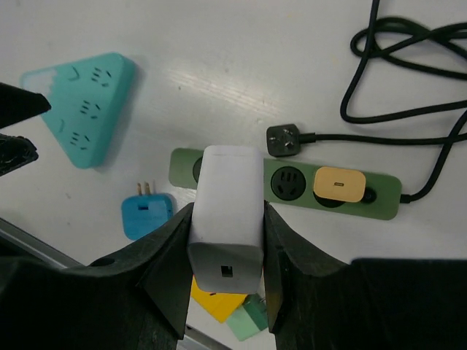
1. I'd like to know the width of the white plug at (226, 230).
~2.9 centimeters
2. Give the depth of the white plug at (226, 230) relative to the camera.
~11.4 centimeters
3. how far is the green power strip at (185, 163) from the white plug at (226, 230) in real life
~22.6 centimeters
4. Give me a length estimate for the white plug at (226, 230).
~7.1 centimeters
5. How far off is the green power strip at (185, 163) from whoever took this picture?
~33.1 centimeters
